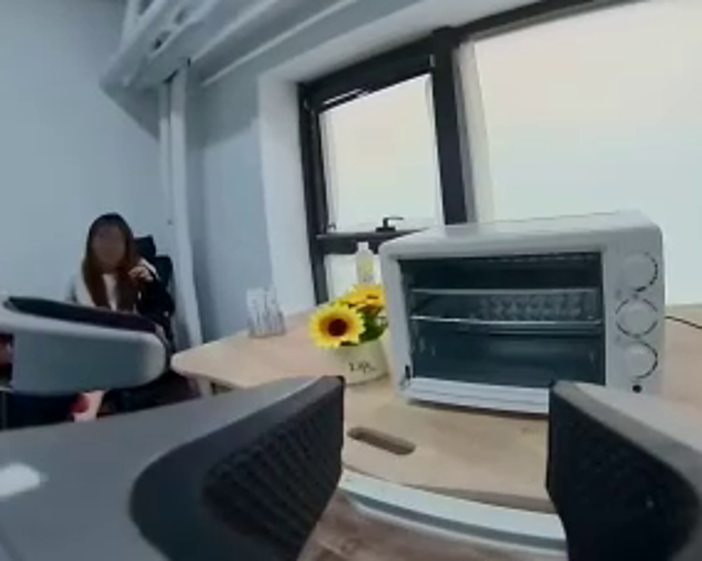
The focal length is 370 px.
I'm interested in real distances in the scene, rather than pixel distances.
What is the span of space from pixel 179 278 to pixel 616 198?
2307mm

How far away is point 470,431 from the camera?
512 millimetres

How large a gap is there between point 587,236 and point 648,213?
2.910 ft

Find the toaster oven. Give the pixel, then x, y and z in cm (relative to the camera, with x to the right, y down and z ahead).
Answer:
[530, 307], at (25.9, 4.8, 50.9)

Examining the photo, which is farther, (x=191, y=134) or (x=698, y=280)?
(x=191, y=134)

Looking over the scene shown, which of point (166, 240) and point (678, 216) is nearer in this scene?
point (678, 216)

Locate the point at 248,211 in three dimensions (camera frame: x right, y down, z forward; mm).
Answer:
(-551, -352, 1977)

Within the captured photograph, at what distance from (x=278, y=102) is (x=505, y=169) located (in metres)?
1.243

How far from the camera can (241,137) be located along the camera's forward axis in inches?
75.74

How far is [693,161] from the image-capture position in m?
0.819

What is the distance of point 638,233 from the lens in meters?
0.368

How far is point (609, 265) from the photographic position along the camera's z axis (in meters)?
0.401

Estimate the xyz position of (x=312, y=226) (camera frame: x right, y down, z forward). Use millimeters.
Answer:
(-213, -291, 2043)

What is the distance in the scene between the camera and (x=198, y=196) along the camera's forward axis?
7.689 feet

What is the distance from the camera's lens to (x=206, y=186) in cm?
227.6

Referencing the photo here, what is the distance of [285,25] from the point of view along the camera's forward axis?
154.4cm

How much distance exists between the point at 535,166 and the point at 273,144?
1297mm

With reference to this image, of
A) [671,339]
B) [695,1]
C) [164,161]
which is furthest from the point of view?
[164,161]
